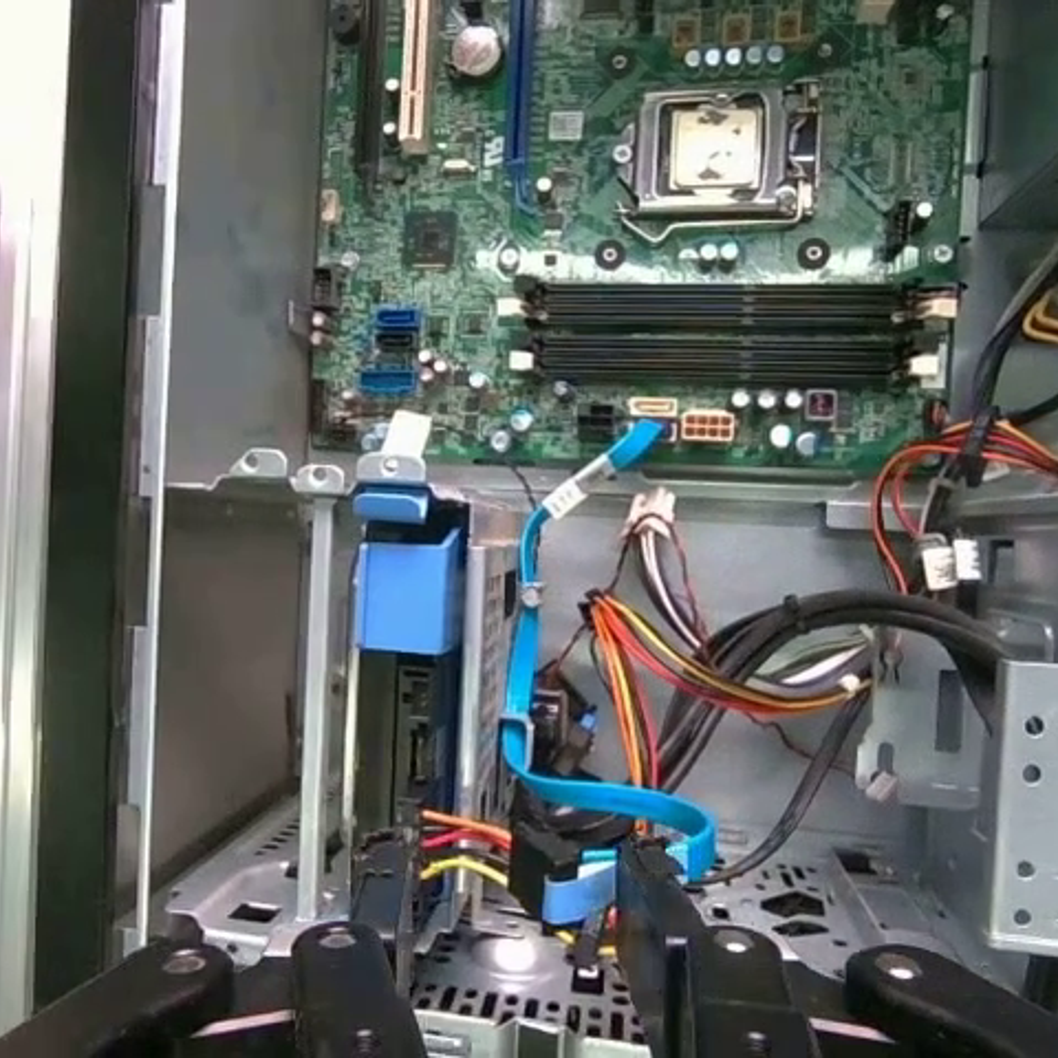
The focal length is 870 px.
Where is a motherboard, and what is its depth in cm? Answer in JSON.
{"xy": [602, 214], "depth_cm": 34.4}
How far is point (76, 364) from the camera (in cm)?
21.4
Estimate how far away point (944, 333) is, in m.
0.315
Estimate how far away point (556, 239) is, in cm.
34.7
